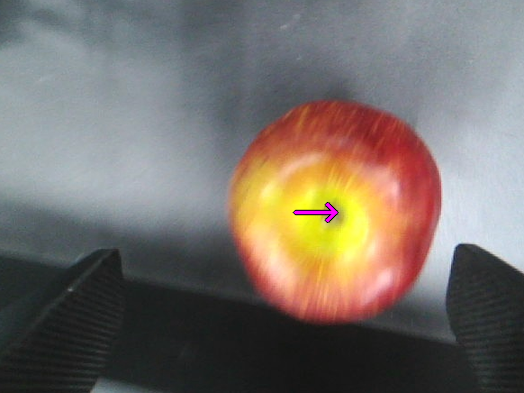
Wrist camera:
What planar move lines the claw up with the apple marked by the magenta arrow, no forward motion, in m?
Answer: 0.014 m to the right and 0.012 m up
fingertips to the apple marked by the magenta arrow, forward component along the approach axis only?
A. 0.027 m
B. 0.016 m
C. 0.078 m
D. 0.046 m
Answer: B. 0.016 m
